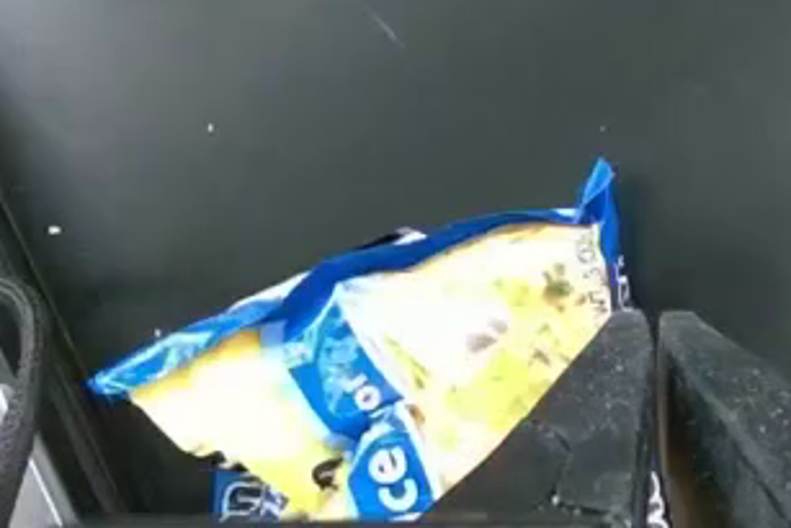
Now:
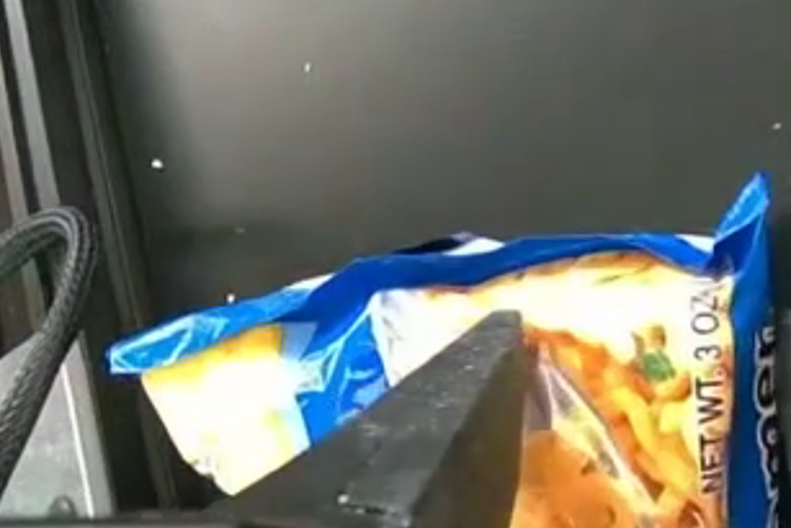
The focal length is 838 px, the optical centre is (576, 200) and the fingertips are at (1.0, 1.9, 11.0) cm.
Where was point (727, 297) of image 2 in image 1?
[597, 237]
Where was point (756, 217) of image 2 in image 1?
[605, 187]
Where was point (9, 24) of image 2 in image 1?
out of view
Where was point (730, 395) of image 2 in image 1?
[609, 297]
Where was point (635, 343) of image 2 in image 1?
[544, 278]
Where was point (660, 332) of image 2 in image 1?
[560, 267]
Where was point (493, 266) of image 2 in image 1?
[428, 248]
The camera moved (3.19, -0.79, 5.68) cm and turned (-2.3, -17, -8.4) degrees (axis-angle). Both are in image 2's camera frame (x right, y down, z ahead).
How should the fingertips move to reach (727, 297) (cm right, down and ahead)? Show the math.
Match in image 1: (597, 237)
Lens distortion: small
Corrected for the turn = (597, 237) rotated by (2.3, 17, 8.4) degrees = (851, 226)
Shift in x = 851 − 727 = 124 px
Pixels from centre = 851 − 576 = 275 px
Depth = (focal length × move right − pixels from centre × move ahead) ÷ shift = (838 × 3.19 − 275 × 5.68) ÷ 124 = (2673.22 − 1562) ÷ 124 = 1111.22 ÷ 124 = 9.0 cm
Right of the camera = (x − centre x) × depth ÷ focal length = (727 − 576) × 9.0 ÷ 838 = 1.6 cm
Down from the camera = (y − centre y) × depth ÷ focal length = (297 − 200) × 9.0 ÷ 838 = 1.0 cm
From the fingertips = (right, down, depth) − fingertips = (1.6, 1.0, 9.0) − (1.0, 1.9, 11.0) = (0.6, -0.9, -2.0) cm
Between the fingers? maybe
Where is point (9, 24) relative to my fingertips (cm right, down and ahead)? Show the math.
Match in image 1: out of view, so can't triangulate
Depth ≈ 20.8 cm
Right of the camera ≈ -14.3 cm
Down from the camera ≈ -4.4 cm
From the fingertips = (right, down, depth) − fingertips = (-14.3, -4.4, 20.8) − (1.0, 1.9, 11.0) = (-15.3, -6.3, 9.8) cm
Between the fingers? no
